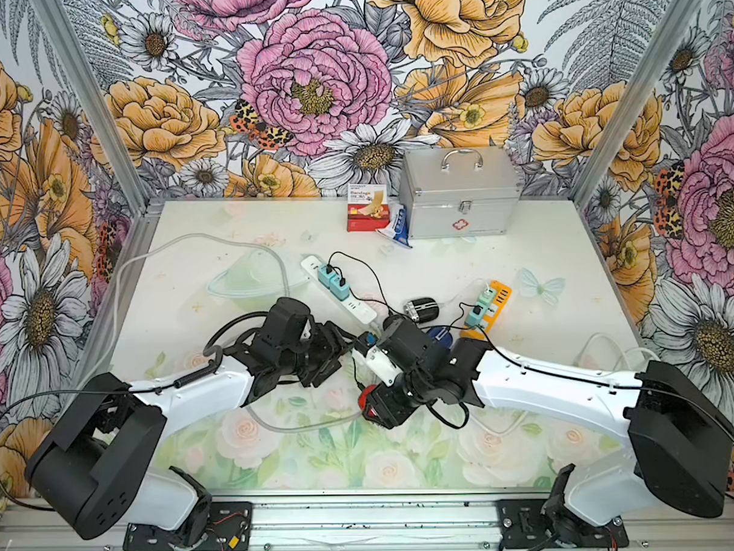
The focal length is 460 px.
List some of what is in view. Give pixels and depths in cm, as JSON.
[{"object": "white power strip", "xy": [312, 264], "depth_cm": 108.1}, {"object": "teal usb charger", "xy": [332, 281], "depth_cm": 98.8}, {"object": "red cardboard box", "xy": [368, 210], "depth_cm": 116.6}, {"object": "aluminium front rail", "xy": [300, 526], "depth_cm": 77.1}, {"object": "grey power strip cable", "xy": [190, 237], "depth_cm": 116.4}, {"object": "silver metal case", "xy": [445, 193], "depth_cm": 108.1}]
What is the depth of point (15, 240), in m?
0.799
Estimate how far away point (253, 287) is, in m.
1.065
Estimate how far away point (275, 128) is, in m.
1.107
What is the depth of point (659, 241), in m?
0.974
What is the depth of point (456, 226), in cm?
112.9
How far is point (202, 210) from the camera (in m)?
1.235
